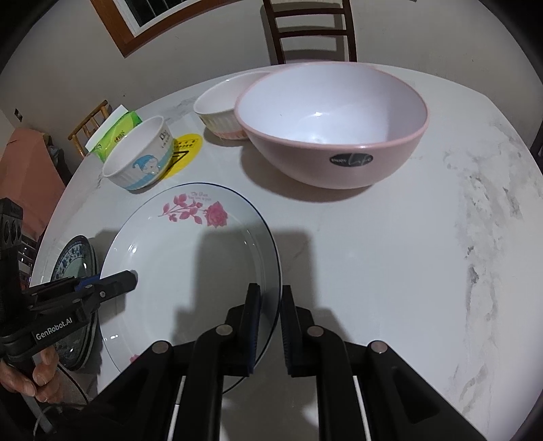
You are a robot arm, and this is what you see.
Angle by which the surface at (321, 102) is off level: 69°
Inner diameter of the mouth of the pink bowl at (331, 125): 14 centimetres
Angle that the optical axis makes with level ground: 57°
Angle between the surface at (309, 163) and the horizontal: 76°
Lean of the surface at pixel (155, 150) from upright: 8°
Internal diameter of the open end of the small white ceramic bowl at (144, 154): 11 centimetres
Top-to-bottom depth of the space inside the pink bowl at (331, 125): 7 centimetres
